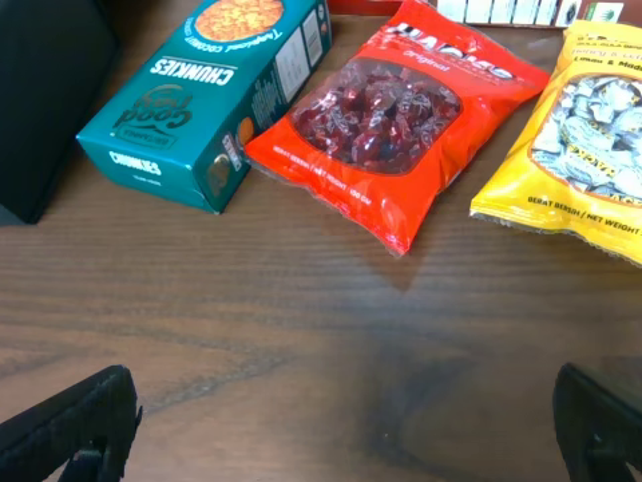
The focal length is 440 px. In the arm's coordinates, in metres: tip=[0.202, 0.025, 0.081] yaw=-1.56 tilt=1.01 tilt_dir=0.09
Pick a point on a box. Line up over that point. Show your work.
Box: pixel (11, 74)
Where the gripper would land: (367, 454)
Error right in the image ≈ -0.192 m
Error up in the image ≈ 0.186 m
Image right, in the arm's axes = (cos(yaw), sin(yaw)) = (cos(-1.56), sin(-1.56)) = (0.011, -1.000)
Image up, in the arm's axes = (-sin(yaw), cos(yaw)) = (1.000, 0.011)
Move = error right × image right + error up × image up = -0.192 × (0.011, -1.000) + 0.186 × (1.000, 0.011) = (0.184, 0.194) m
Goal = tip + move = (0.202, 0.025) + (0.184, 0.194) = (0.386, 0.219) m
Length of the move = √(0.184² + 0.194²) = 0.267 m
Lined up before the move (within 0.02 m)? 0.267 ≥ 0.02, so no
